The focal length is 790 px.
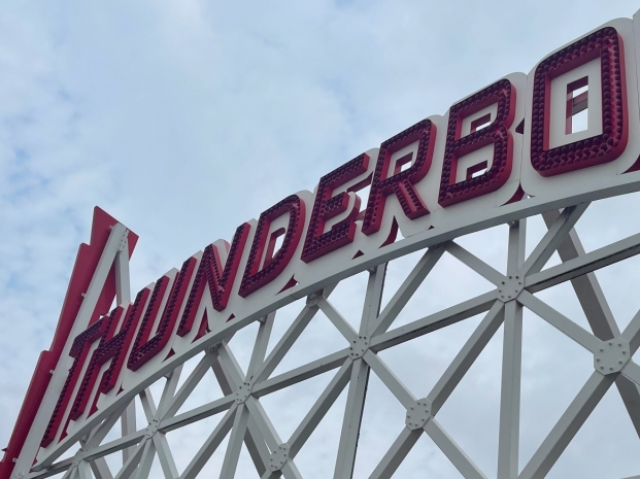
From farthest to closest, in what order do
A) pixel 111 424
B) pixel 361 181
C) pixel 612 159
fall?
pixel 111 424 → pixel 361 181 → pixel 612 159

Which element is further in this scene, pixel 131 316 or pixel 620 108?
pixel 131 316

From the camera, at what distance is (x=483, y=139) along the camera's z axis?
9.72m

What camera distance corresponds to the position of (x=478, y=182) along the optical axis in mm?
9403

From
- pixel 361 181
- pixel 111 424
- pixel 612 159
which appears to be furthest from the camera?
pixel 111 424

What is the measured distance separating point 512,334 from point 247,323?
510cm

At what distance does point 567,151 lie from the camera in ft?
27.8

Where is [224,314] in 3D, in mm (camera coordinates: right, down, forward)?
(-1496, 1187, 12598)

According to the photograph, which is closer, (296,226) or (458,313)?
(458,313)

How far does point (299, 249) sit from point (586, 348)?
561 centimetres

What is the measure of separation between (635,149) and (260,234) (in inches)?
263

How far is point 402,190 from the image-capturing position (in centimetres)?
1050

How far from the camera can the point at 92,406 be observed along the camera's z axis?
1488 cm

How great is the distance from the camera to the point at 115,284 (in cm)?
1858

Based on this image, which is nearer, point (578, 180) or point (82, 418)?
point (578, 180)

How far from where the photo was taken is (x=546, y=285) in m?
8.10

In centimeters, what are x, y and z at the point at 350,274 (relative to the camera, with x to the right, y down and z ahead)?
(42, 48, 1078)

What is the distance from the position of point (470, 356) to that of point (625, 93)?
3.24m

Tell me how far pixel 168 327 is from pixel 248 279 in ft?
7.03

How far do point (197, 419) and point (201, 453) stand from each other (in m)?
0.88

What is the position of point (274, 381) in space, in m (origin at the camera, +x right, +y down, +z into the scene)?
(-0.61, 1.93, 10.77)

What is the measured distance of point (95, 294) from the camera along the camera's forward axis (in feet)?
59.7

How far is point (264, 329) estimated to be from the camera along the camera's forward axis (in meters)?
11.9
